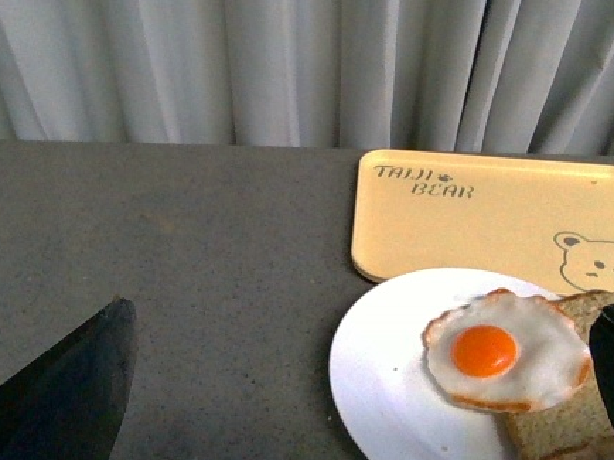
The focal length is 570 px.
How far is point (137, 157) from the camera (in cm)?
68.7
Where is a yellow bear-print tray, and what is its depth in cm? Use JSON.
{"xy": [566, 227], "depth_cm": 55.2}
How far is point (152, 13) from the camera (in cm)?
60.4
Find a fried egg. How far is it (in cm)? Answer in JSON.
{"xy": [505, 351], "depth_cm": 36.0}
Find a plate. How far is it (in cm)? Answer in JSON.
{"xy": [443, 453], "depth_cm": 33.7}
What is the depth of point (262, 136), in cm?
68.3
